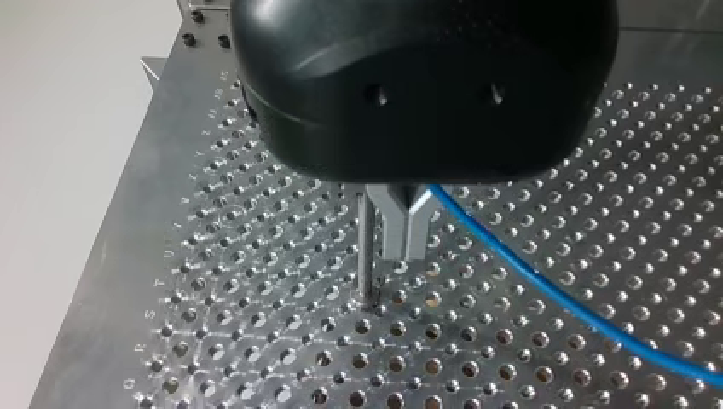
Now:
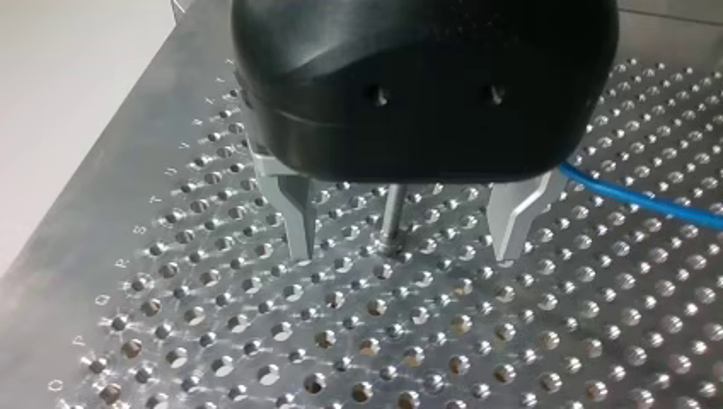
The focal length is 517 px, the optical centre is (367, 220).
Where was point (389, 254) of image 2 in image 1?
[367, 308]
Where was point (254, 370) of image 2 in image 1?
out of view
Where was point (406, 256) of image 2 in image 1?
[382, 309]
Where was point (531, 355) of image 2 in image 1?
[493, 388]
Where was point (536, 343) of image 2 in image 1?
[496, 377]
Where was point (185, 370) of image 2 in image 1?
out of view
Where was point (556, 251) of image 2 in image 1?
[511, 288]
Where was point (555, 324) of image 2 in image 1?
[512, 358]
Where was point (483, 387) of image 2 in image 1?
out of view
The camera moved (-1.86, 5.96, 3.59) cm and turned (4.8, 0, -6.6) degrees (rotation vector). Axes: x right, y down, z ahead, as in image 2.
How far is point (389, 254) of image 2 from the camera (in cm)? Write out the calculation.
Same point in image 1: (367, 308)
Lens distortion: small
With the camera's turn undone = (367, 308) rotated by (-4.8, 0, 6.6) degrees = (354, 353)
Disparity in y = 353 − 254 = 99 px
Pixels from centre = 353 − 220 = 133 px
Depth = (focal length × move down − pixels from centre × move ahead) ÷ disparity = (517 × 5.96 − 133 × 3.59) ÷ 99 = (3081.32 − 477.47) ÷ 99 = 2603.85 ÷ 99 = 26.3 cm
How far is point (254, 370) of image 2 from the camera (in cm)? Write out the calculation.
Same point in image 1: out of view, so can't triangulate
Depth by eye ≈ 22.2 cm
